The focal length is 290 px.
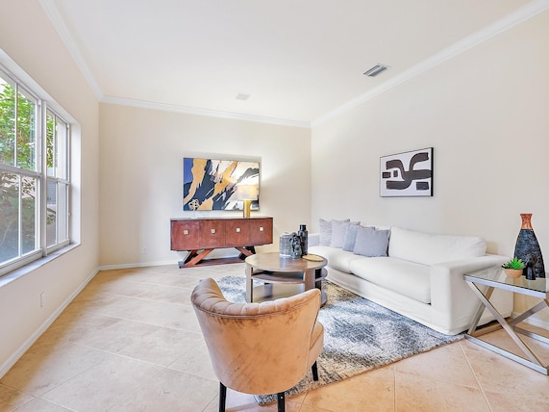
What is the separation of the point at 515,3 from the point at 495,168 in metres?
1.43

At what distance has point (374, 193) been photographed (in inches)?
171

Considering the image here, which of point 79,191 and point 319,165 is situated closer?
point 79,191

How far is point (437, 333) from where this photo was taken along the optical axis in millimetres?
2412

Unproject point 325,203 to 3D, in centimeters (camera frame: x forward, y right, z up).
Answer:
(566, 102, 5)

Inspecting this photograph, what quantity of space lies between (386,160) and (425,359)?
2.76m

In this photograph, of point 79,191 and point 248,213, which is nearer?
point 79,191

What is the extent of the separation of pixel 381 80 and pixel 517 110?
1801 millimetres

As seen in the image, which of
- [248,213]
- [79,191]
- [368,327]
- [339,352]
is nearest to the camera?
[339,352]

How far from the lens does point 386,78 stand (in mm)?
3917

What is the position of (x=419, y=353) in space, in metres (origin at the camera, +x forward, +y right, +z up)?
(2.12, 1.09, -1.10)

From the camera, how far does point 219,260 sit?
5.29m

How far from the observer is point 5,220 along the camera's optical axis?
7.12 feet

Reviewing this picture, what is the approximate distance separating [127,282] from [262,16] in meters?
3.66

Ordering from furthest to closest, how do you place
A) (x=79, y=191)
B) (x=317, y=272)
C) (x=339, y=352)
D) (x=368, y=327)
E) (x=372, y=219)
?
1. (x=372, y=219)
2. (x=79, y=191)
3. (x=317, y=272)
4. (x=368, y=327)
5. (x=339, y=352)

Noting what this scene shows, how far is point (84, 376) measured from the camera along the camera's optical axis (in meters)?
1.93

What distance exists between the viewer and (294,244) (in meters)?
3.24

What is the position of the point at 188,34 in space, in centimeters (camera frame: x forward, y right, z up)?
(295, -86, 173)

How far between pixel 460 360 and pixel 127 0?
3872 mm

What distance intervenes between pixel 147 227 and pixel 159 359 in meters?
3.29

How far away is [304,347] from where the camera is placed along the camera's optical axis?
4.64ft

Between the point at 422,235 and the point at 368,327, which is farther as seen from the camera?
the point at 422,235

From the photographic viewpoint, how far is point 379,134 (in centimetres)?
427
